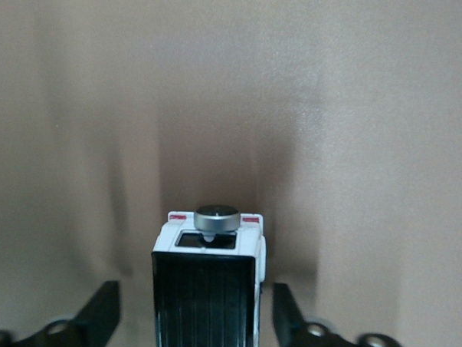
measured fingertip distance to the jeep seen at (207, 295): 4.3 cm.
